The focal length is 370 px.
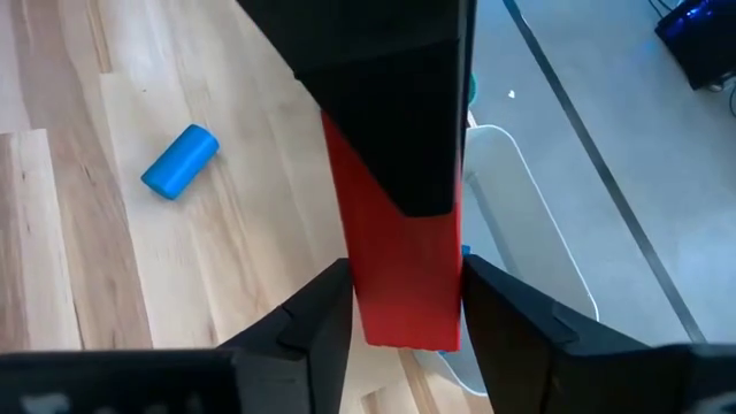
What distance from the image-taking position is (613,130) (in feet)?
6.00

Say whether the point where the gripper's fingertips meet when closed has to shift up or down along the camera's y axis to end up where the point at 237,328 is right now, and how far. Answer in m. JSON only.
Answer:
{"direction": "down", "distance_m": 0.078}

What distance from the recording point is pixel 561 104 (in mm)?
1782

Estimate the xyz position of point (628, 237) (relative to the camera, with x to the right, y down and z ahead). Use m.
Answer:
(1.114, 0.129, 1.622)

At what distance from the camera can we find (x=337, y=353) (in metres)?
0.08

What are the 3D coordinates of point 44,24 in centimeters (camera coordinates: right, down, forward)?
(-30.0, -16.6, 33.4)

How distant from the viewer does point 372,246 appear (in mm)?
97

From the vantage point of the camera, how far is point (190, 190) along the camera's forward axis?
1.055ft

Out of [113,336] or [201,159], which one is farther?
[201,159]

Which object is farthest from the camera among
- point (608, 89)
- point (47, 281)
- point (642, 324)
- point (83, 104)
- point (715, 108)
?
point (715, 108)

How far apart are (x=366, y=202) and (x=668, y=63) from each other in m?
2.84

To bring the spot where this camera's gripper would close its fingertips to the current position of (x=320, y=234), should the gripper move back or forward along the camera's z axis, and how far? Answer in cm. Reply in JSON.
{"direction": "forward", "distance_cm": 23.4}

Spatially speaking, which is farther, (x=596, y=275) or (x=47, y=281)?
(x=596, y=275)

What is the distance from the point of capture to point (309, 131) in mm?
375

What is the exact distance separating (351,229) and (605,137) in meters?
2.06

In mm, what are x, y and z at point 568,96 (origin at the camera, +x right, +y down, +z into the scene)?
(952, -552, 1819)

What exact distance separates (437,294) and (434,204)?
0.098 ft

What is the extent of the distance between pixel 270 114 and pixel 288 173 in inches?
2.56

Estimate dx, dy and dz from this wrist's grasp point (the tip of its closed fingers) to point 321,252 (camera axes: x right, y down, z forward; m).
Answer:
(-0.059, 0.022, 0.228)

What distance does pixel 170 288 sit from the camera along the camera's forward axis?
292 mm

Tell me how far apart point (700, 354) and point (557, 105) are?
1992 millimetres

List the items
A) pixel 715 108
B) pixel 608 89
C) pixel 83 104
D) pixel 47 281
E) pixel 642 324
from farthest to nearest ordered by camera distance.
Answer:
pixel 715 108 > pixel 608 89 > pixel 642 324 > pixel 83 104 > pixel 47 281

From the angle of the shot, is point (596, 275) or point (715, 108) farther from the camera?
point (715, 108)

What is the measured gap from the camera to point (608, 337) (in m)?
0.06

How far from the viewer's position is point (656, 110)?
198.3 cm

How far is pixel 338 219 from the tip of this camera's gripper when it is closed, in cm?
24.8

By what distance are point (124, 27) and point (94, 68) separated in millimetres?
55
